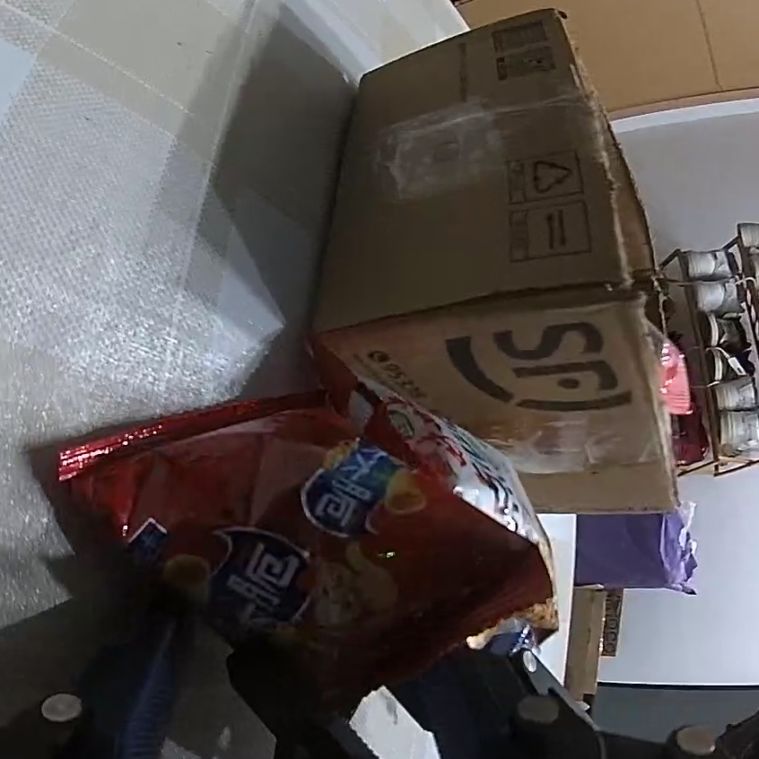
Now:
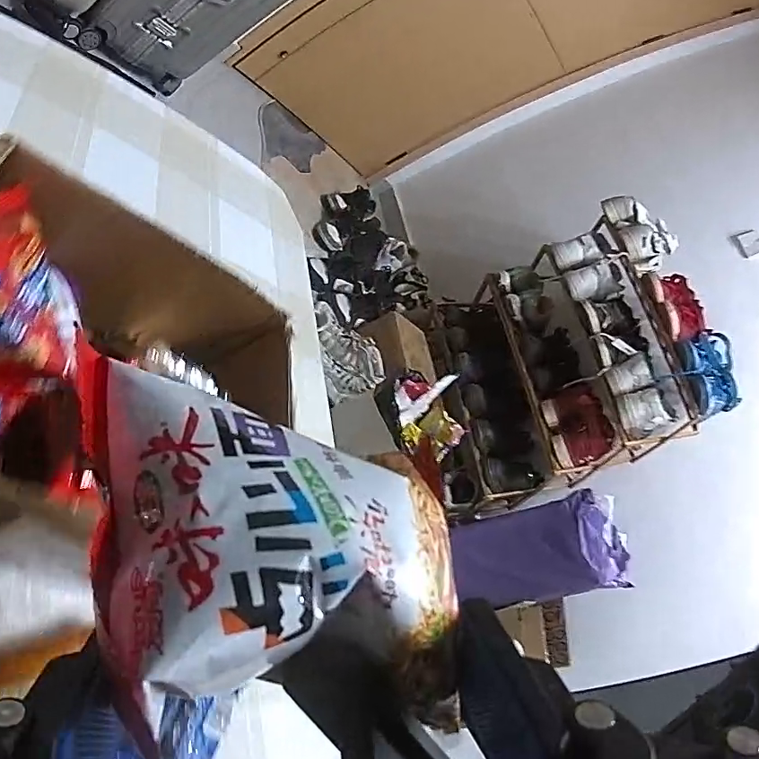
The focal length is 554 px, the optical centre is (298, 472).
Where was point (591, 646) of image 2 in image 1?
[640, 642]
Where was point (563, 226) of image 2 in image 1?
[697, 237]
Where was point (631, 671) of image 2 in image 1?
[670, 675]
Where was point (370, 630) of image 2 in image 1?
moved
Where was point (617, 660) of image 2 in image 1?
[662, 661]
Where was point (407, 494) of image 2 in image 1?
moved
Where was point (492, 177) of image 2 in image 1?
[629, 166]
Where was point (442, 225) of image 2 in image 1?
hidden
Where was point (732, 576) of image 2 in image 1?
out of view
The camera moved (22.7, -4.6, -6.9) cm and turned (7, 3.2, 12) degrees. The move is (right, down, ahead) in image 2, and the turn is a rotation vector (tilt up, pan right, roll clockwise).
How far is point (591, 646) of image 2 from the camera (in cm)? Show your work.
In image 1: (640, 642)
Lens distortion: too large to triangulate
Depth ≈ 192.2 cm
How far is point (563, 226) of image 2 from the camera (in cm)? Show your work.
In image 1: (697, 237)
Lens distortion: too large to triangulate
Depth ≈ 226.9 cm
